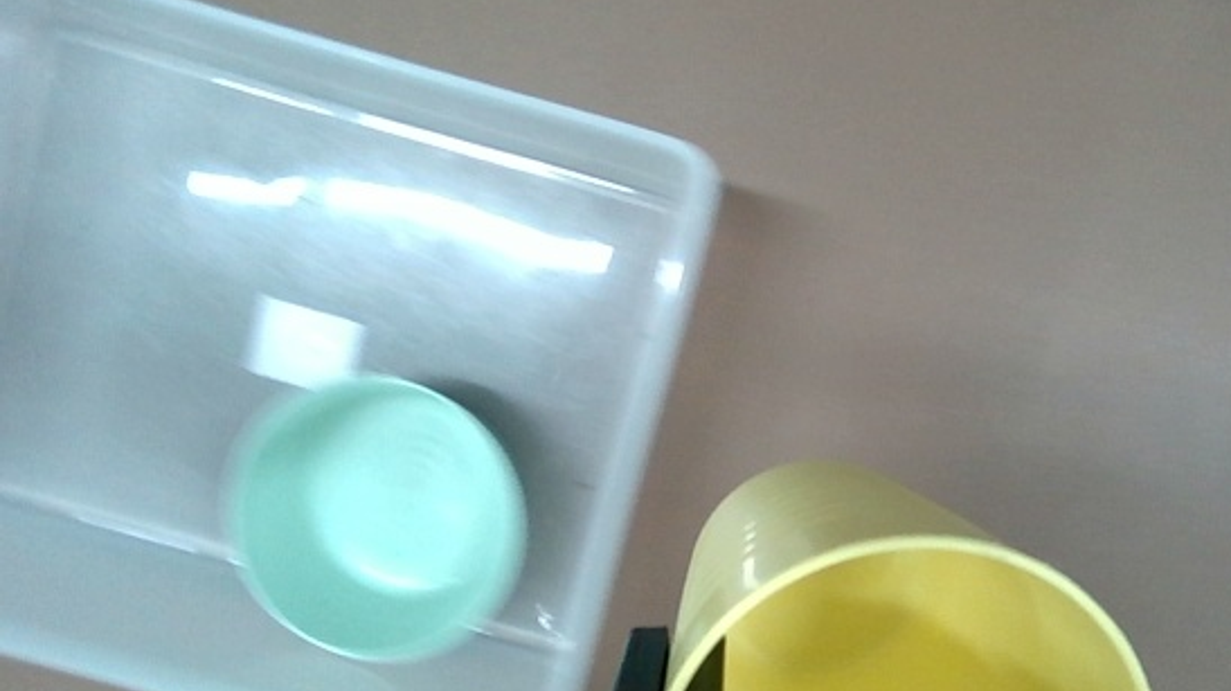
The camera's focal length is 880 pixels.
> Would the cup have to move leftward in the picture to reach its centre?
No.
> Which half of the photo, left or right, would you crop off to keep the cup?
Right.
